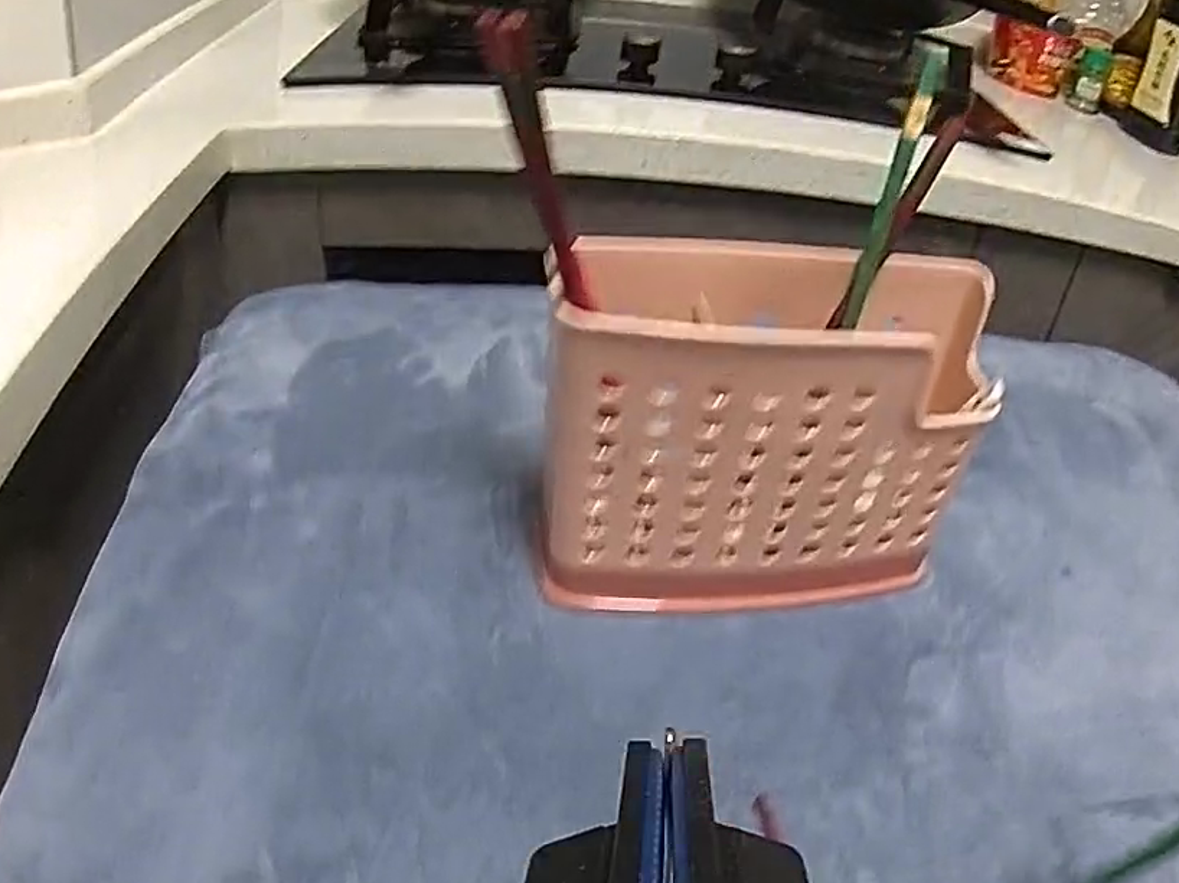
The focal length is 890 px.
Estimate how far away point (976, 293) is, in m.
0.364
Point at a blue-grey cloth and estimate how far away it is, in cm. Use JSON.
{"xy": [316, 720], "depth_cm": 33.0}
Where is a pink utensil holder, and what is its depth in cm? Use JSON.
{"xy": [732, 454], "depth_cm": 33.5}
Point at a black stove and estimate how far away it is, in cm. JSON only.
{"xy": [789, 58], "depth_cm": 87.0}
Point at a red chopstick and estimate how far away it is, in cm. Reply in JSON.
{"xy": [508, 51], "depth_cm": 22.3}
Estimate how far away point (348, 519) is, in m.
0.408
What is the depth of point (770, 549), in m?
0.386
